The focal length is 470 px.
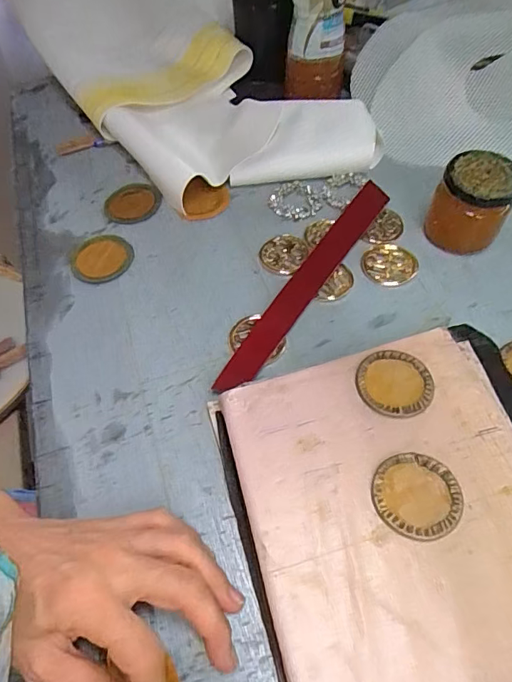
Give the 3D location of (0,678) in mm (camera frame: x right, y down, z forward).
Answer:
(-122, 160, 220)

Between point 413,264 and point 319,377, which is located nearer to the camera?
point 319,377

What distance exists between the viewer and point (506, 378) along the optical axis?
0.32 metres

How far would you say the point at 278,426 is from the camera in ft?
0.99

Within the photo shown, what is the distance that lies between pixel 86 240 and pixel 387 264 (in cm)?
28.9

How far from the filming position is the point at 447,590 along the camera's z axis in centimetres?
25.0

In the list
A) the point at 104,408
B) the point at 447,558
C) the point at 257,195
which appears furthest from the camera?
the point at 257,195

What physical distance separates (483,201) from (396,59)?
0.752 ft

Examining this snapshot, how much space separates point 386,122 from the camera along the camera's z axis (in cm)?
51.2

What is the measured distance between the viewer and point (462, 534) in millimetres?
264

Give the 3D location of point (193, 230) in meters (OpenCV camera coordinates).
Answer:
(-0.062, -0.110, 0.458)

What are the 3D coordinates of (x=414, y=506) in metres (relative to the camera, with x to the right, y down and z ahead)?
(0.087, 0.092, 0.271)

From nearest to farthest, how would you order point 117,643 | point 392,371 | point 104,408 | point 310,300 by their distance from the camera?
point 117,643 < point 392,371 < point 104,408 < point 310,300

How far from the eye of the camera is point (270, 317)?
39.5 cm

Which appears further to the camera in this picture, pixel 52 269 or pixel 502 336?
pixel 52 269

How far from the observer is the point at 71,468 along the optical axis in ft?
1.09

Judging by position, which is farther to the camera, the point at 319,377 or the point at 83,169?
the point at 83,169

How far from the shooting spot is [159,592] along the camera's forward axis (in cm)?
25.4

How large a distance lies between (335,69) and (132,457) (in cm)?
46.2

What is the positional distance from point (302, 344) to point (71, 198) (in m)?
0.30

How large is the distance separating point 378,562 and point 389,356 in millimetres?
127

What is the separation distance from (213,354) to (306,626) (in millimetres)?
198

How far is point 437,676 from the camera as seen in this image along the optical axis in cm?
23.1
